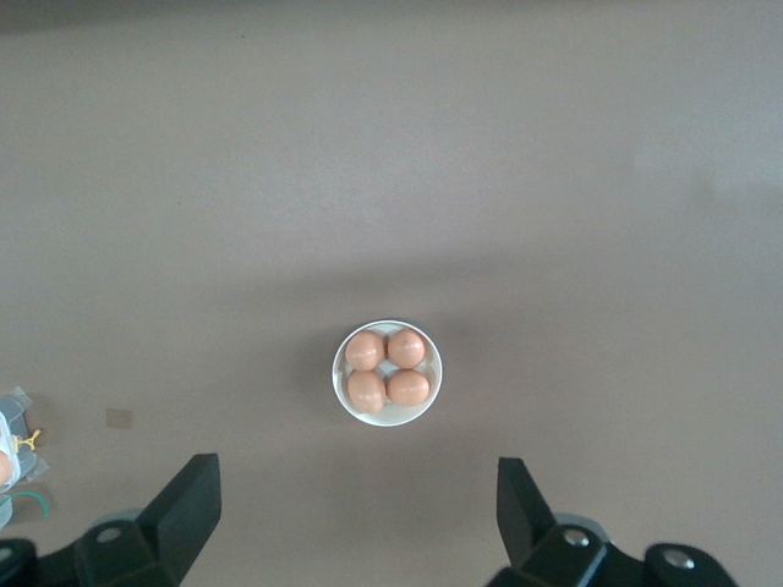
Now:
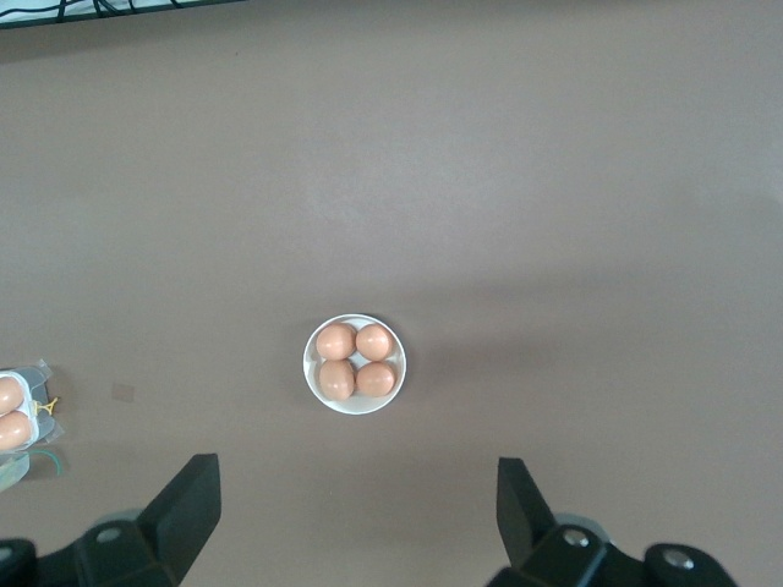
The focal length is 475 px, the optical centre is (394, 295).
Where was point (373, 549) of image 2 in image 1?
[404, 563]
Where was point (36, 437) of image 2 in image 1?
[17, 476]
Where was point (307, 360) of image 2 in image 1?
[336, 371]
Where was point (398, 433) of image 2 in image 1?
[428, 441]
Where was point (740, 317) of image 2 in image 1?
[758, 305]
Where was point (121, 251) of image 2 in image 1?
[112, 259]
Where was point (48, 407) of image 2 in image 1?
[29, 442]
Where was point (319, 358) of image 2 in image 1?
[346, 368]
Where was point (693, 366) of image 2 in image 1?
[714, 355]
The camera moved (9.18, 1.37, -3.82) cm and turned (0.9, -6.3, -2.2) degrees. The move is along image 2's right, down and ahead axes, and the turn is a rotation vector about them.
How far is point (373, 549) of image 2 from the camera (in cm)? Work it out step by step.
Match in image 1: (404, 563)
Lens distortion: small
Corrected for the turn = (404, 563) rotated by (-0.9, 6.3, 2.2) degrees = (446, 576)
Disparity in x = 446 - 373 = 73 px
Pixels from centre = 446 - 394 = 52 px
Depth = (focal length × move right - pixels from centre × move ahead) / disparity = (475 × 9.18 - 52 × (-3.82)) / 73 = (4360.5 - (-198.64)) / 73 = 4559.14 / 73 = 62.5 cm
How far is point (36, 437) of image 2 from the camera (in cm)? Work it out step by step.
Match in image 1: (17, 476)
Lens distortion: small
Corrected for the turn = (17, 476) rotated by (-0.9, 6.3, 2.2) degrees = (88, 458)
Disparity in x = 88 - 36 = 52 px
Pixels from centre = 88 - 394 = -306 px
Depth = (focal length × move right - pixels from centre × move ahead) / disparity = (475 × 9.18 - (-306) × (-3.82)) / 52 = (4360.5 - 1168.92) / 52 = 3191.58 / 52 = 61.4 cm
